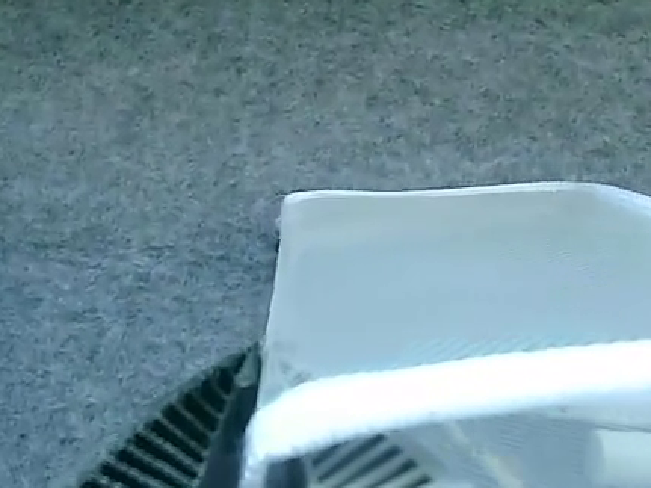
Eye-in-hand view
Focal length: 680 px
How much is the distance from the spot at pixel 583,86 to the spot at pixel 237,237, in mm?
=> 178 mm
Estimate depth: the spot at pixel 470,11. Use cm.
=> 35.0 cm
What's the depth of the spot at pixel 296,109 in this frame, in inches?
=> 12.8 in
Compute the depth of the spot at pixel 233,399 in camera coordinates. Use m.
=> 0.115 m
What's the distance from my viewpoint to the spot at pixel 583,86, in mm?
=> 333 mm
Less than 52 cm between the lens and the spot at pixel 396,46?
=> Yep
